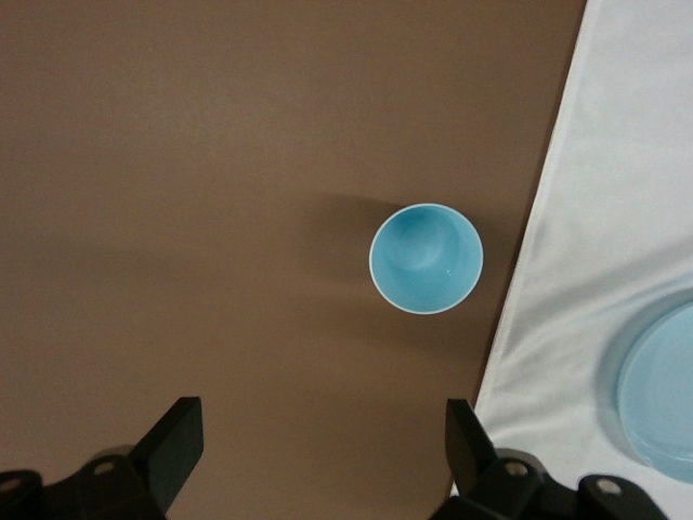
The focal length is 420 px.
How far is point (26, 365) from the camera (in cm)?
40.4
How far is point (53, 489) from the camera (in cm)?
10.4
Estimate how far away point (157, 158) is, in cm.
36.0
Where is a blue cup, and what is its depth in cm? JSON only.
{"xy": [427, 251], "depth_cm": 36.5}
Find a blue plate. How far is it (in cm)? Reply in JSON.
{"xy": [655, 379], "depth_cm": 37.9}
